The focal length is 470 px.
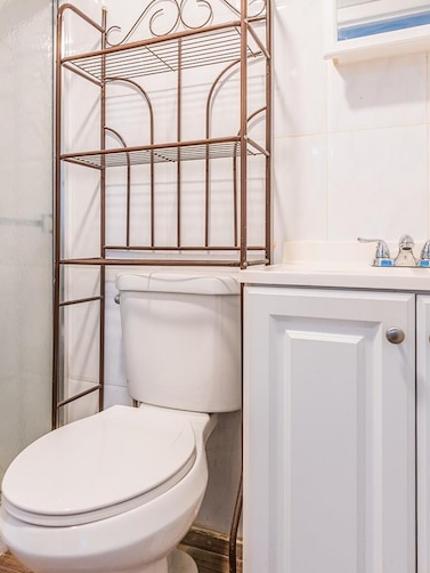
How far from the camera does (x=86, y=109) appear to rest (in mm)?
1693

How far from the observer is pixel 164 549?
851mm

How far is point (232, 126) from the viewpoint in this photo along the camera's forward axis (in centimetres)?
149

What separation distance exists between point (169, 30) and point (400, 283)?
1203 millimetres

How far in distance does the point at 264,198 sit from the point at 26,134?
2.66 feet

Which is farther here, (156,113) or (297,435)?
(156,113)

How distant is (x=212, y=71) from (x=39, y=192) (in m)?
0.69

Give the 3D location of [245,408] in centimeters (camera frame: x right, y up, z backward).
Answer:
(6, -24, -92)

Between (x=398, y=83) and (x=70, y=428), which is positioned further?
(x=398, y=83)

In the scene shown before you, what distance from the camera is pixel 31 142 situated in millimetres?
1576

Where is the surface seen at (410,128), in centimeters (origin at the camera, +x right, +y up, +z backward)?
(50, 41, -131)

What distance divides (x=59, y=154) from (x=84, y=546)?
1158mm

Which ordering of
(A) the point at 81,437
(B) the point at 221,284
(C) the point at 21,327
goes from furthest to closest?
(C) the point at 21,327 > (B) the point at 221,284 > (A) the point at 81,437

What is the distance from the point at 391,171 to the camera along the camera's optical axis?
52.0 inches

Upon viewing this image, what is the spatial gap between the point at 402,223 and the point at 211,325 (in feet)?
1.87

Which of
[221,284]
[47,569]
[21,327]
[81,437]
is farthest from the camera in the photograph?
[21,327]

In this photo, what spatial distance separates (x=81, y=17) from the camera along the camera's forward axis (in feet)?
5.22

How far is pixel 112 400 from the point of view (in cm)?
162

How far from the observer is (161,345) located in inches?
51.3

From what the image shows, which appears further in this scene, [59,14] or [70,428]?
[59,14]

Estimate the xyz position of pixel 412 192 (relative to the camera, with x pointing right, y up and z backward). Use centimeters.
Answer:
(51, 24, -130)

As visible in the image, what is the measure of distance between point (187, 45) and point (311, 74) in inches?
16.0

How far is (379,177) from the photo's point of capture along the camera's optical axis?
133cm
